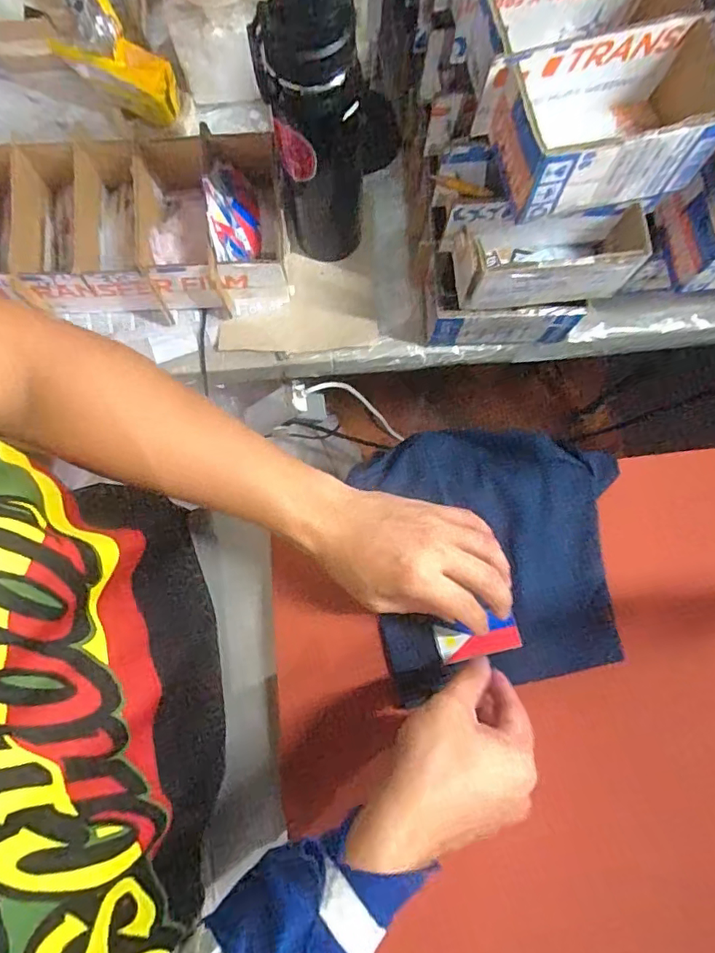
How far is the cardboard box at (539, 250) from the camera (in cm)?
48.2
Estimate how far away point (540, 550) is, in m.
0.411
